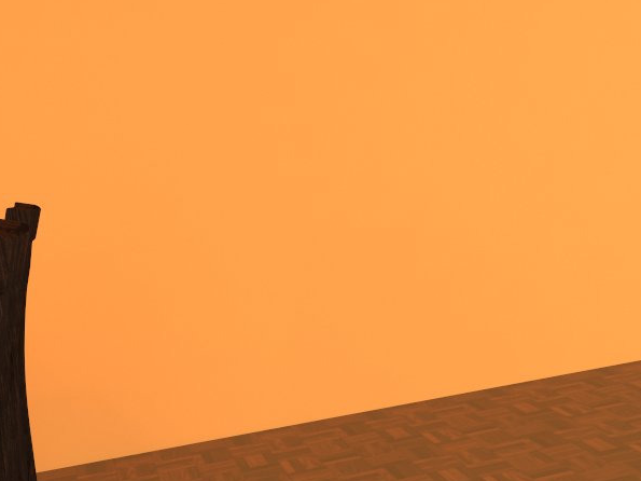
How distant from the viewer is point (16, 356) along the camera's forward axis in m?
1.37

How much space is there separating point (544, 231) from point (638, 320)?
19.5 inches

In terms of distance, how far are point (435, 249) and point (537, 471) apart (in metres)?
0.93

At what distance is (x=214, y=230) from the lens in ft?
9.45

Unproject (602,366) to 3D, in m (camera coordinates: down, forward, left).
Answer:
(0.44, 3.26, -0.98)

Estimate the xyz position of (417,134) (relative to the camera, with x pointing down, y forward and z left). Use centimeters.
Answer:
(-34, 302, -31)

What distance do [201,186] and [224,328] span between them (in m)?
0.43

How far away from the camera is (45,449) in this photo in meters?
2.80

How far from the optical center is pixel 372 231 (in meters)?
3.01

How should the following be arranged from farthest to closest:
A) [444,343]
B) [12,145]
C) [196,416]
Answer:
[444,343]
[196,416]
[12,145]

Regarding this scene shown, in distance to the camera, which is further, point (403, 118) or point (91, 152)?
point (403, 118)

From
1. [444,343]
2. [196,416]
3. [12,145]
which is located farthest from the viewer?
[444,343]

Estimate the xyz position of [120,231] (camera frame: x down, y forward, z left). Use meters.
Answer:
(-0.03, 2.81, 0.57)

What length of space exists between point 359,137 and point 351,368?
28.6 inches

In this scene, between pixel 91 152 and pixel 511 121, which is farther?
pixel 511 121

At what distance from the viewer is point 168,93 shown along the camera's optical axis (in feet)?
9.25

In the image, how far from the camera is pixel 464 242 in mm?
3091

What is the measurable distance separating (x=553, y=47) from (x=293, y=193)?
1005 mm

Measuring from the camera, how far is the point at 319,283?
9.76ft

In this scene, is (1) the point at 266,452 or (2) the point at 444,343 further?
(2) the point at 444,343

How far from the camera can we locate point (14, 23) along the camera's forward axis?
270 cm

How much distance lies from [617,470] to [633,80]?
150 cm

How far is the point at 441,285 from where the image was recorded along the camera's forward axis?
3.08 metres
